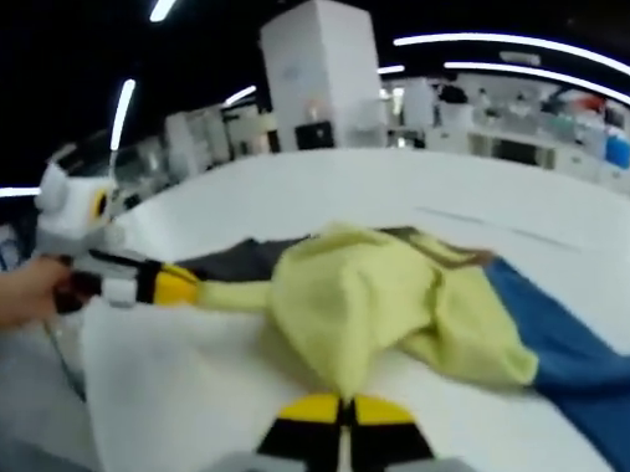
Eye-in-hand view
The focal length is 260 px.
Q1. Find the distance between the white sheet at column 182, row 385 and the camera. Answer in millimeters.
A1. Approx. 191 mm.

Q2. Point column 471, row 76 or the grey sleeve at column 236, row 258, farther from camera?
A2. Point column 471, row 76.

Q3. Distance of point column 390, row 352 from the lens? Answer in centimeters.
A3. Approx. 18.7 cm.

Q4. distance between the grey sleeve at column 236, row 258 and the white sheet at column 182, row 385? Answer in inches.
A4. Approx. 8.2 in.

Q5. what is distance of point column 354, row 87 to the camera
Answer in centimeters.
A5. Approx. 264.4 cm.

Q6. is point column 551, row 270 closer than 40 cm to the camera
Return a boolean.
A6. True

